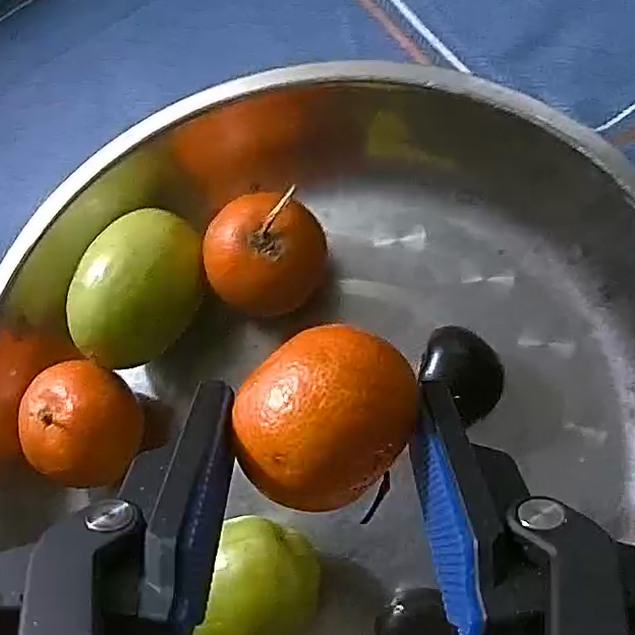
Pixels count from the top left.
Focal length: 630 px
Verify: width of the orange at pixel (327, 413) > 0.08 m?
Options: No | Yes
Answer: No
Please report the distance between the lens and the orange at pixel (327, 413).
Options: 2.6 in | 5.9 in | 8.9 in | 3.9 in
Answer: 3.9 in
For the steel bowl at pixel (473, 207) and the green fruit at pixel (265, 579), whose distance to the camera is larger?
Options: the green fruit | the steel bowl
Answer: the steel bowl
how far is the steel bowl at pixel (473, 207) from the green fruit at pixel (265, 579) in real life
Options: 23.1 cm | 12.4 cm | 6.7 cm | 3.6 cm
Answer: 12.4 cm
